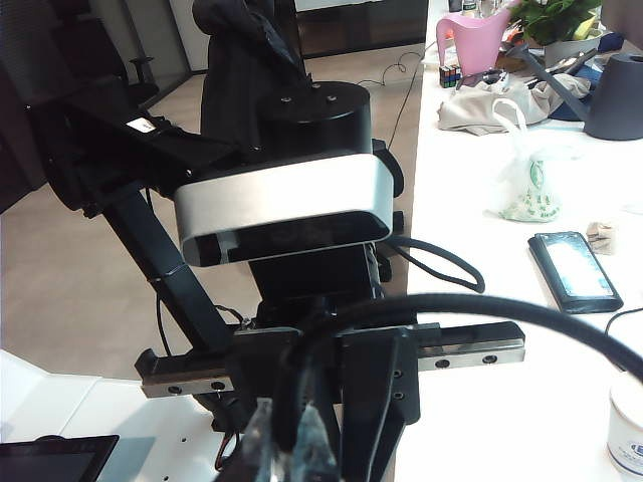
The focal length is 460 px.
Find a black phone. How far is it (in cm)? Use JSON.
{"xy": [581, 286], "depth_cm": 67.3}
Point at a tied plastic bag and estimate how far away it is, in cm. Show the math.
Location: (529, 201)
Edges: (523, 113), (529, 221)
Span in the image = sqrt((529 - 523)^2 + (221 - 113)^2) = 108 px
Real span ≈ 19.7 cm
Depth = focal length * real span / span in the image = 460 * 19.7 / 108 = 83.9 cm
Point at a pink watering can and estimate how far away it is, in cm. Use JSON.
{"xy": [476, 35], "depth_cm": 144.5}
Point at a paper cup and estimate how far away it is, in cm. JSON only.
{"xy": [626, 394], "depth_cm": 44.7}
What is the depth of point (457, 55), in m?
1.554
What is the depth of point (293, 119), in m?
0.221
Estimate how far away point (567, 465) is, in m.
0.489
